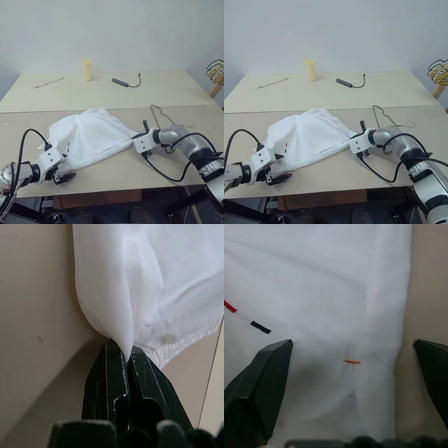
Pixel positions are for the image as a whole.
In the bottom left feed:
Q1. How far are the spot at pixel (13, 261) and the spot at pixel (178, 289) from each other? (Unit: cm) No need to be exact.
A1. 8 centimetres.

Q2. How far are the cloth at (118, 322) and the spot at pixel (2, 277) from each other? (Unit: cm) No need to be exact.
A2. 4 centimetres.

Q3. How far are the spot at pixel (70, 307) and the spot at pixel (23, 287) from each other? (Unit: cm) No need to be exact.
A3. 2 centimetres.

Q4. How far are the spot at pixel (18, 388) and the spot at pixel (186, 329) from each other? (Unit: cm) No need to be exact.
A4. 9 centimetres.

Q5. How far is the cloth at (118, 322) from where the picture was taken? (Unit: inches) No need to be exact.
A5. 3 inches.

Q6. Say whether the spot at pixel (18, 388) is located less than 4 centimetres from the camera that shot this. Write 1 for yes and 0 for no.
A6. 0

